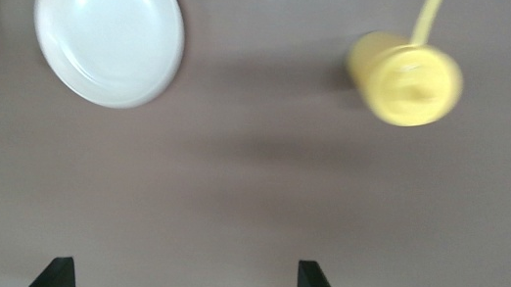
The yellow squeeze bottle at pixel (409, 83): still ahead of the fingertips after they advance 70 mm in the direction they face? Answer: yes
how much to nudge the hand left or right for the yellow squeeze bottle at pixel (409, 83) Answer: Maybe 160 mm to the right.
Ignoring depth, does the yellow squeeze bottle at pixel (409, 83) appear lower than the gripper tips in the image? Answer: No.
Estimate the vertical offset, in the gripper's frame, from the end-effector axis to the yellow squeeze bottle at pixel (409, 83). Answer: Go 80 mm up.
